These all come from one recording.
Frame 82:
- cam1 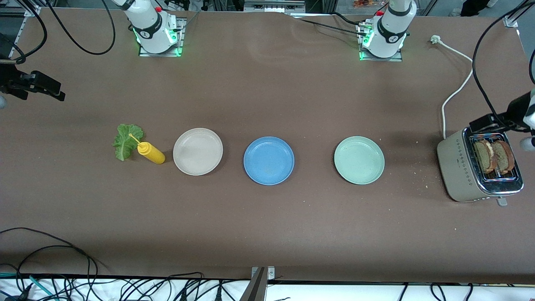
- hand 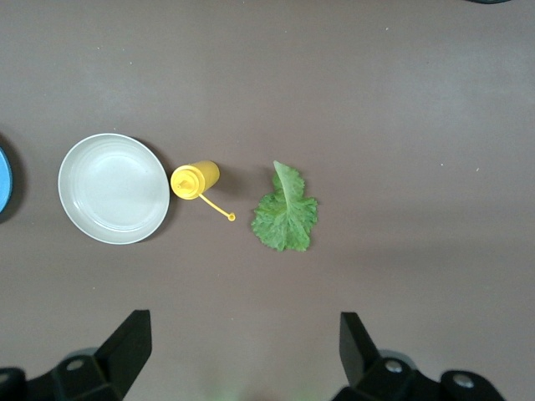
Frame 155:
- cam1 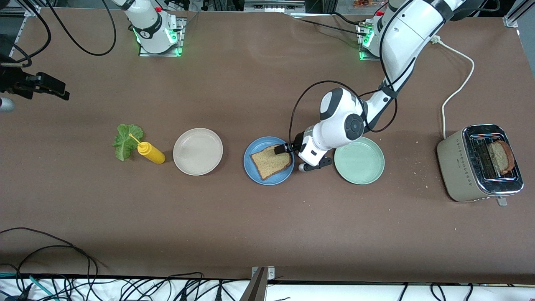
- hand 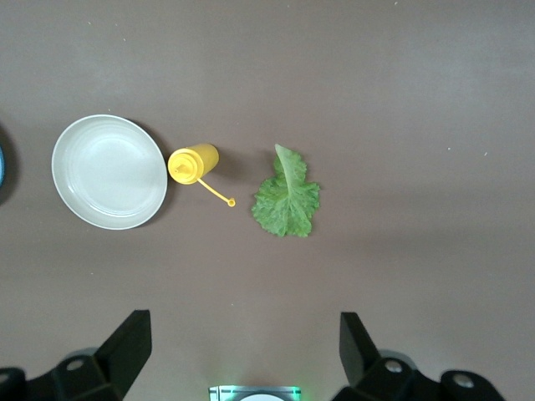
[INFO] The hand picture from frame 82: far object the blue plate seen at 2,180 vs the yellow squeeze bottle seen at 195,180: blue plate
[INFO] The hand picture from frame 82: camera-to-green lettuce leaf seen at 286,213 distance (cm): 57.2
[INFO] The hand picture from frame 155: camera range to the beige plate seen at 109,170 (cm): 56.5
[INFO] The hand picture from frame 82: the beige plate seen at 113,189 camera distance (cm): 58.4
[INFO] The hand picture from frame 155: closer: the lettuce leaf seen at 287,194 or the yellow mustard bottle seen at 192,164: yellow mustard bottle
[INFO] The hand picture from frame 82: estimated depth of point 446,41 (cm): 52.8
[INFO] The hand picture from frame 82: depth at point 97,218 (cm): 59.4
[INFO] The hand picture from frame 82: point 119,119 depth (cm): 56.5
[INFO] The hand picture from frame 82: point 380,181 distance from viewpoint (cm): 57.7
